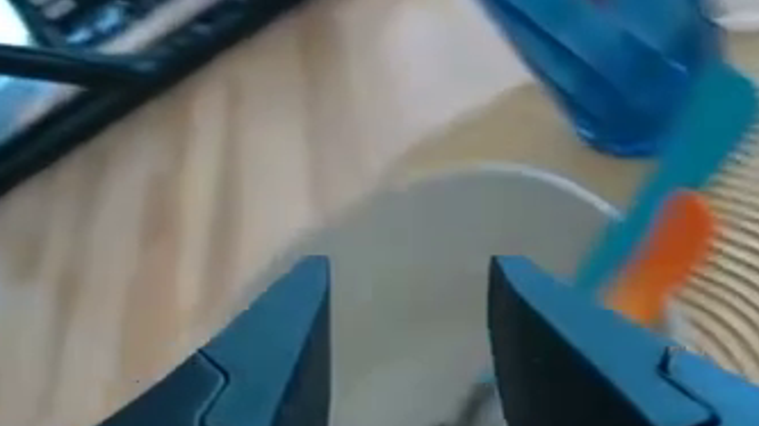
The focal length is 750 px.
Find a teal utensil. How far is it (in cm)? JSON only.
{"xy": [709, 130], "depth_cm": 17.8}
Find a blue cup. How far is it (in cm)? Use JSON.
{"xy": [618, 48], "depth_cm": 25.6}
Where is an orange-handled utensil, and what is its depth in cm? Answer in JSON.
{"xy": [668, 254], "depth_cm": 17.9}
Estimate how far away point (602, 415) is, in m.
0.071
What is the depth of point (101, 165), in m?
0.595
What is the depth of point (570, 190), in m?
0.217
